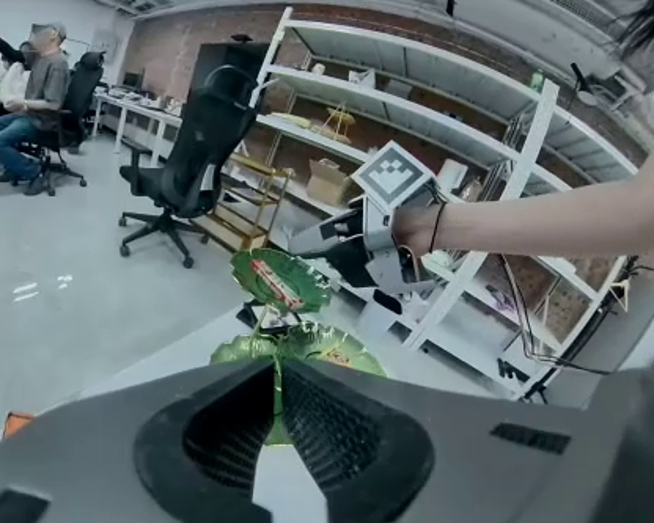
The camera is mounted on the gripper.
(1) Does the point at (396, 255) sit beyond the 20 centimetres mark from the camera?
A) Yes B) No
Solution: A
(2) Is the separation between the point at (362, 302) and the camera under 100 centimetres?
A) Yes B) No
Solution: B
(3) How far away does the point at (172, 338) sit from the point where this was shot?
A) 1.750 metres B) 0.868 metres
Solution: B
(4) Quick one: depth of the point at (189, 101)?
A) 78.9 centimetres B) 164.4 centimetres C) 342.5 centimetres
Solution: A
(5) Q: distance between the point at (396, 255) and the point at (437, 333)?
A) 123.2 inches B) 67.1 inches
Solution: B
